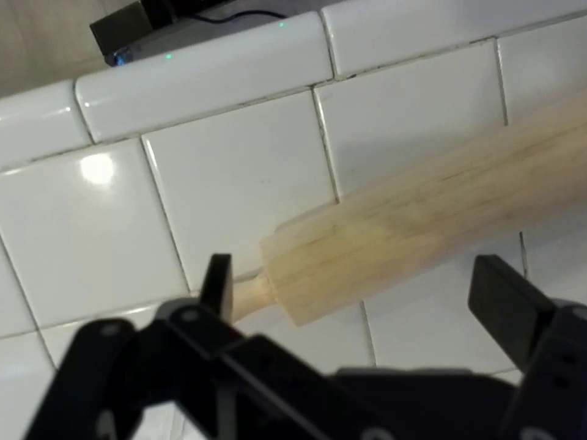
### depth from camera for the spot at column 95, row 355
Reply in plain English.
Measured from the camera, the spot at column 95, row 355 is 9.7 centimeters away.

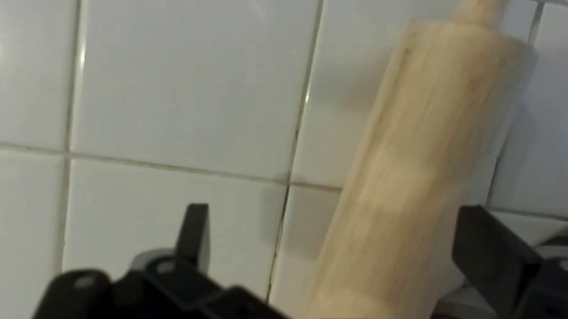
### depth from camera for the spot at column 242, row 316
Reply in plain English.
Measured from the camera, the spot at column 242, row 316 is 8.9 centimeters away.

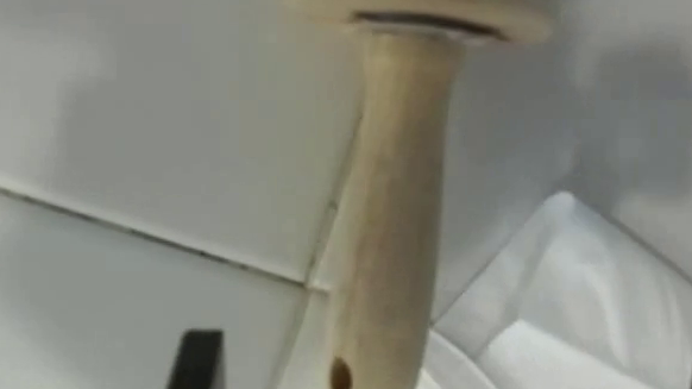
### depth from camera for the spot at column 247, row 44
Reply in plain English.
Measured from the camera, the spot at column 247, row 44 is 20.9 centimeters away.

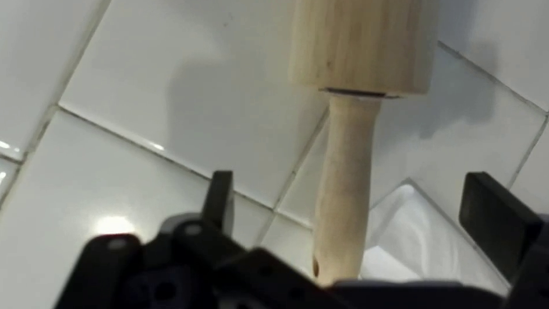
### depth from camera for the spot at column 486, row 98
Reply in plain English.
Measured from the camera, the spot at column 486, row 98 is 22.4 centimeters away.

